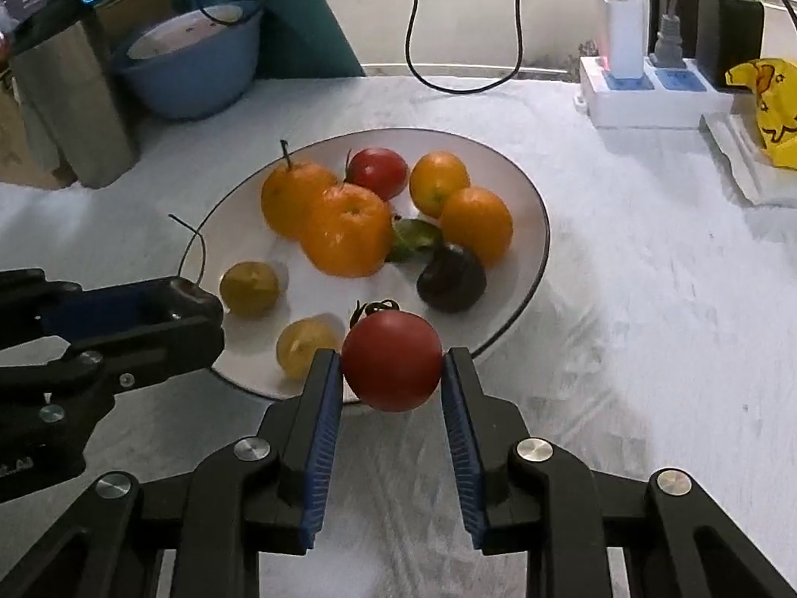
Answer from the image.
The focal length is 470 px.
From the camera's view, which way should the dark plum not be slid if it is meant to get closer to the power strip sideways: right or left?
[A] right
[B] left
B
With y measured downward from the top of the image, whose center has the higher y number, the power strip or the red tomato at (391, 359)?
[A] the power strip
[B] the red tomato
B
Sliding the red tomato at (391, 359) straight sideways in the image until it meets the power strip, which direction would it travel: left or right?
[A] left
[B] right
B
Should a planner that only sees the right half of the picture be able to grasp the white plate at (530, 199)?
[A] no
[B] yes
B
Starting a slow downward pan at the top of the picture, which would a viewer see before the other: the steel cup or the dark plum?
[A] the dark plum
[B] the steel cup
B
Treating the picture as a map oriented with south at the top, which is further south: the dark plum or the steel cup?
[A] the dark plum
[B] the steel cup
B
